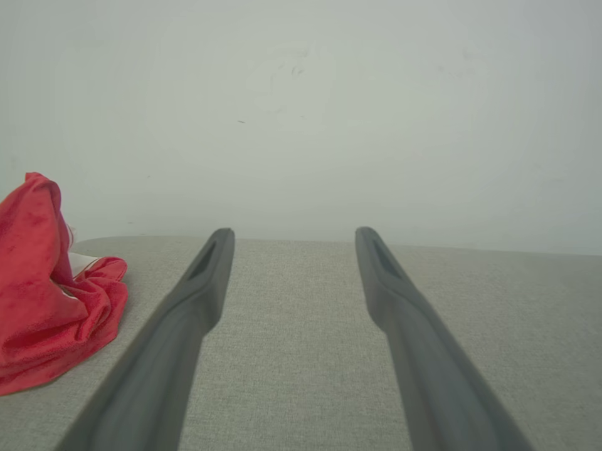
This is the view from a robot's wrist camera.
the surface at 246,250 observed depth:
460 mm
distance between the surface at 494,352 and the surface at 216,16:
634 mm
camera depth of the surface at 430,137:
586 mm
straight-line distance the surface at 341,51 to the surface at 430,137:
234 mm
farther target (the surface at 26,153, the surface at 216,16):
the surface at 26,153
camera distance difference the surface at 341,51 vs the surface at 494,352:
250 mm
